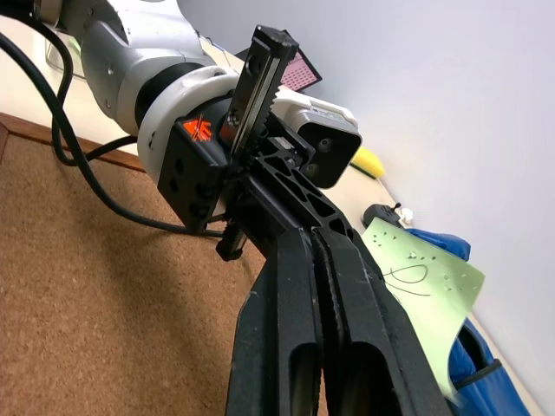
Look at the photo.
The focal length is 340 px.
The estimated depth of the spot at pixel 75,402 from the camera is 15.5 centimetres.
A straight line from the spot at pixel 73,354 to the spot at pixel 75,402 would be 2.2 centimetres long.
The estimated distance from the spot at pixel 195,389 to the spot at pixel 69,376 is 6.7 centimetres.
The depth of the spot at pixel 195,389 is 19.5 centimetres.
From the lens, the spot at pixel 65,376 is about 15.8 centimetres away.
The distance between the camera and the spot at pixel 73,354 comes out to 16.6 centimetres.
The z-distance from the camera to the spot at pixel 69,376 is 16.0 centimetres.
